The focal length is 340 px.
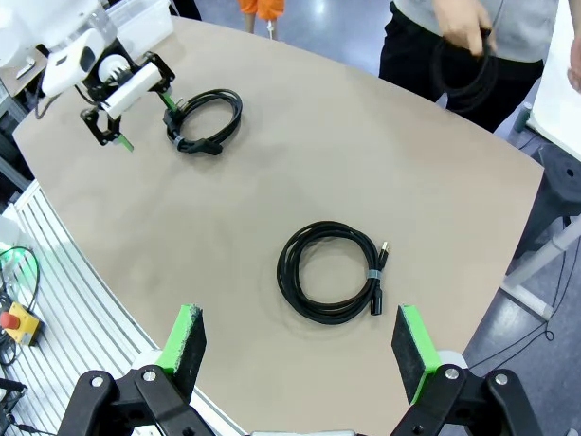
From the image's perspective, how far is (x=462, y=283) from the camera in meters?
0.415

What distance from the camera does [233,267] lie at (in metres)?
0.475

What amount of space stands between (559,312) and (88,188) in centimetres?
167.7

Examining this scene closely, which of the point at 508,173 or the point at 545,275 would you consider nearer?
the point at 508,173

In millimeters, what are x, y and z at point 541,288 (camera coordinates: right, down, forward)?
(1064, 291, 1155)

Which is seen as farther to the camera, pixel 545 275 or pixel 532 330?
pixel 545 275

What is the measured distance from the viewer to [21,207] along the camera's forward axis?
0.827 meters

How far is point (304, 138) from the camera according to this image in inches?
22.23

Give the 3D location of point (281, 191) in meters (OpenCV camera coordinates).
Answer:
(-0.013, -0.040, 0.521)

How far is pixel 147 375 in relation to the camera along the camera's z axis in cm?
9.0

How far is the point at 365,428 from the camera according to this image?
35.0cm

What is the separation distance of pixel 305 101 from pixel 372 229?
0.920ft

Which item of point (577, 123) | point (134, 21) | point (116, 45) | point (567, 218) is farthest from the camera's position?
point (567, 218)

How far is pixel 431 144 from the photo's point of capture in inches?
20.62

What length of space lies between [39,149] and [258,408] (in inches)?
31.35

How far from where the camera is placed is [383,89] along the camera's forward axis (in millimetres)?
595

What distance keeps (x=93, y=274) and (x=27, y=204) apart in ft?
1.389

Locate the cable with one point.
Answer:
[330, 271]
